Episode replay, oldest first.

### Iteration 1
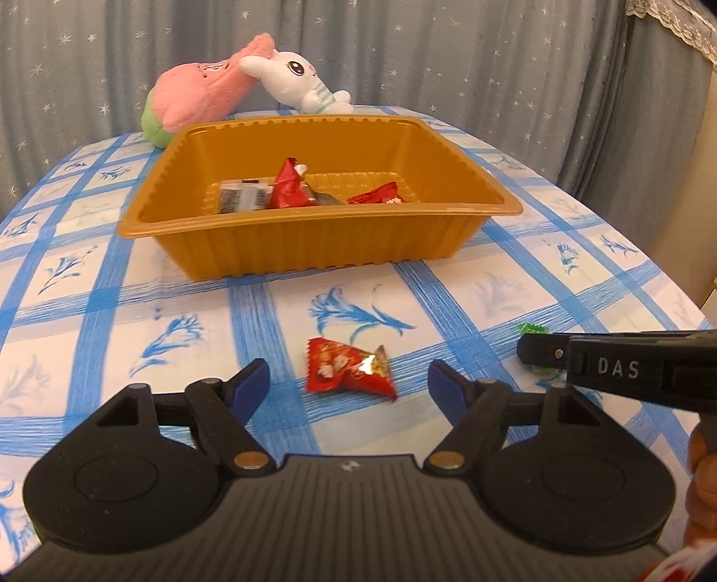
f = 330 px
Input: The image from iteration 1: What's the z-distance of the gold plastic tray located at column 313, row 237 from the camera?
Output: 209 mm from the camera.

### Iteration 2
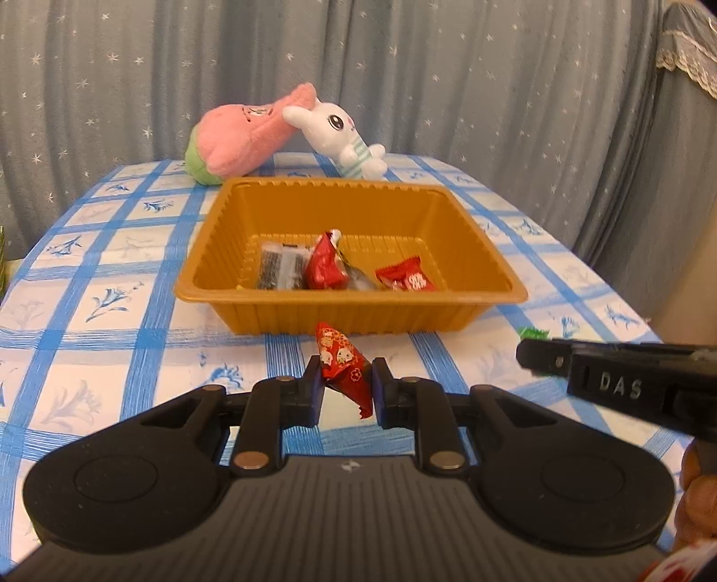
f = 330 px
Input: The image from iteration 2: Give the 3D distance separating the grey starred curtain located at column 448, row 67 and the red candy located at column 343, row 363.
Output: ~865 mm

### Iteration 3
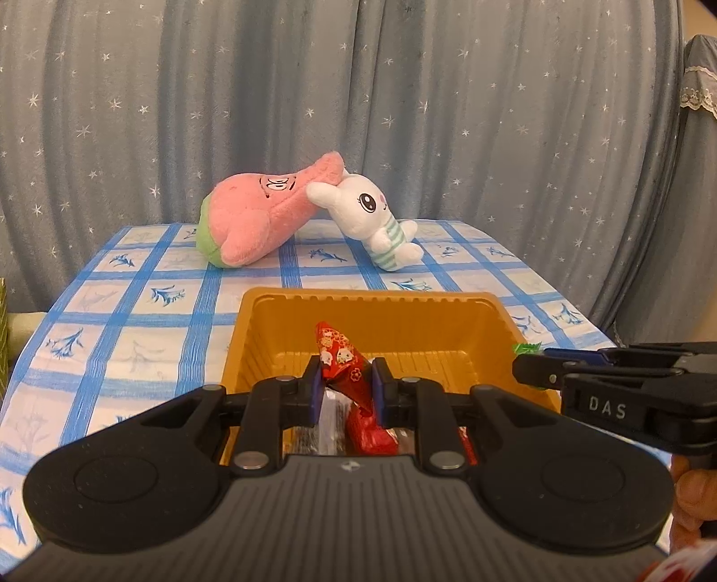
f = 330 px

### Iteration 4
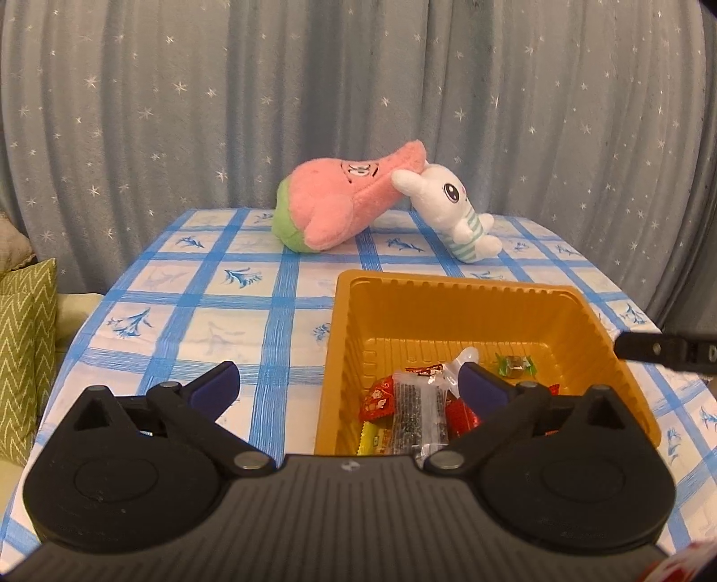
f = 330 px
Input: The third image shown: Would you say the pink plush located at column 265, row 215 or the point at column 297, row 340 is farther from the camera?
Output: My answer is the pink plush located at column 265, row 215.

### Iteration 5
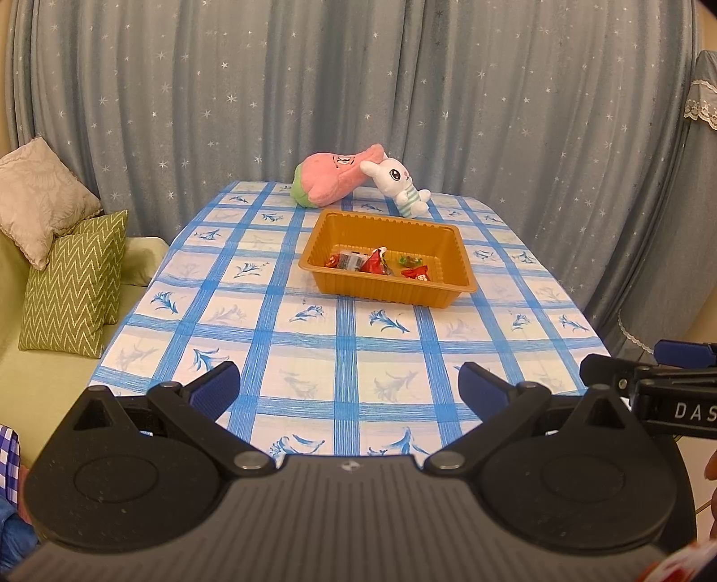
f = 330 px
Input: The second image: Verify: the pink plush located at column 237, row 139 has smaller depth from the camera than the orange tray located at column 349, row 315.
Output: No.
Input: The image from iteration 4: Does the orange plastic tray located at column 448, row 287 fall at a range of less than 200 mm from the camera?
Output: No.
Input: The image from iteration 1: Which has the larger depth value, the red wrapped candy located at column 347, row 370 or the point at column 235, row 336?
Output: It's the point at column 235, row 336.
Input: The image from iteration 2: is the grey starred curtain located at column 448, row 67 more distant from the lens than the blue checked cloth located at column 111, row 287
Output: Yes.
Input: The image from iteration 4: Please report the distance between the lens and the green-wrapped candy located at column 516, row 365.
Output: I'd estimate 292 mm.
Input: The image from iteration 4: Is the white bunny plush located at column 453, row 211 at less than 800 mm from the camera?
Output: Yes.
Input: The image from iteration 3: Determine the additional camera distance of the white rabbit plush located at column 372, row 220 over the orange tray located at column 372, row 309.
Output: Roughly 119 mm farther from the camera.
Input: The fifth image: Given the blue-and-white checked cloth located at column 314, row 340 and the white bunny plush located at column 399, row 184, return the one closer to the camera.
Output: It looks like the blue-and-white checked cloth is nearer.
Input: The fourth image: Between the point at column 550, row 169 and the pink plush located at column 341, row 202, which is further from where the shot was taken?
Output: That's the point at column 550, row 169.
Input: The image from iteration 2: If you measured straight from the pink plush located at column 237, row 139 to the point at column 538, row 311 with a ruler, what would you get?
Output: Around 469 mm, point to point.
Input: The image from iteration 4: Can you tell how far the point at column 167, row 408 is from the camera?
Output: It's 75 mm away.
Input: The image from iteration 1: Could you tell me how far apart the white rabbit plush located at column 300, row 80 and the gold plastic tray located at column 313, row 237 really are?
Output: My estimate is 345 mm.
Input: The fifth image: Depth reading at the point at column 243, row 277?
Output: I'd say 558 mm.
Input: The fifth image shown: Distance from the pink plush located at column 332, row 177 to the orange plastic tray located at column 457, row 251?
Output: Best guess: 353 mm.
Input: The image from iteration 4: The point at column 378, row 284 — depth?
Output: It's roughly 319 mm from the lens.
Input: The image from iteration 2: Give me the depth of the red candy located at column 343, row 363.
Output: Approximately 142 mm.
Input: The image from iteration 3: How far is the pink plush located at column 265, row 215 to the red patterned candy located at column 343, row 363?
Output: Looks like 340 mm.
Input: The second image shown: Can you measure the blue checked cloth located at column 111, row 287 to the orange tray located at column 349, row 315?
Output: Just about 252 mm.
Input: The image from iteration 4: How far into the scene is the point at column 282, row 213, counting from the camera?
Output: Somewhere near 454 mm.
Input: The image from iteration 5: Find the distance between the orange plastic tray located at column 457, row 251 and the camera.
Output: About 573 mm from the camera.
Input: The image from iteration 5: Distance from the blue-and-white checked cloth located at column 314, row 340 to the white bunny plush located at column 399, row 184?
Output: It's about 464 mm.
